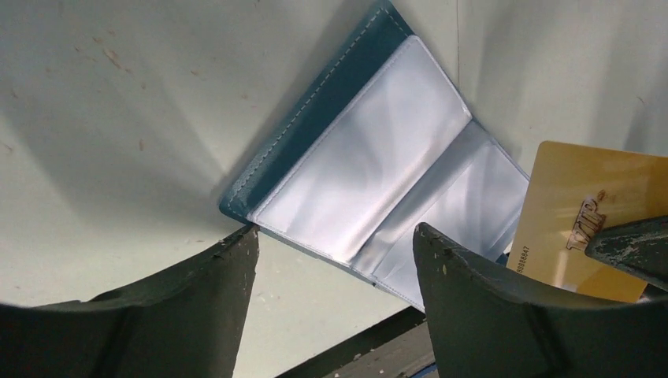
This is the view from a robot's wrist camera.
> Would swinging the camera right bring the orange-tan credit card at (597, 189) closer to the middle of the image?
yes
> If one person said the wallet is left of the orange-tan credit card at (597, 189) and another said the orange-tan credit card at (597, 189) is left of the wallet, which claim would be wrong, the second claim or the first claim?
the second claim
